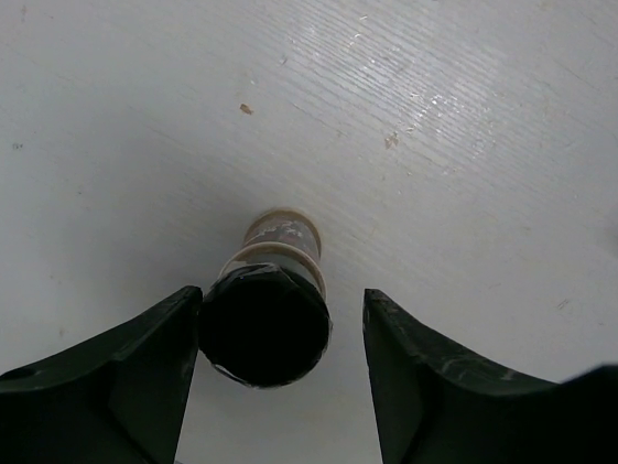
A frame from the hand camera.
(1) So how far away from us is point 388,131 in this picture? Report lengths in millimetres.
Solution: about 218 millimetres
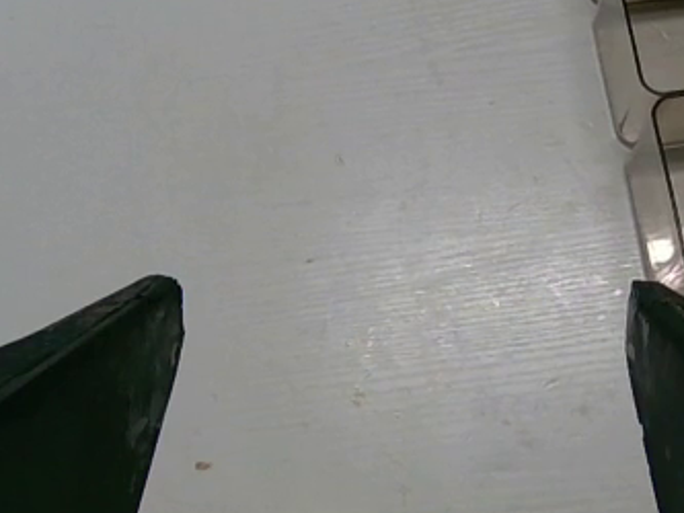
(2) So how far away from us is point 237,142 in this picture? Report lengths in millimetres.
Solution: about 404 millimetres
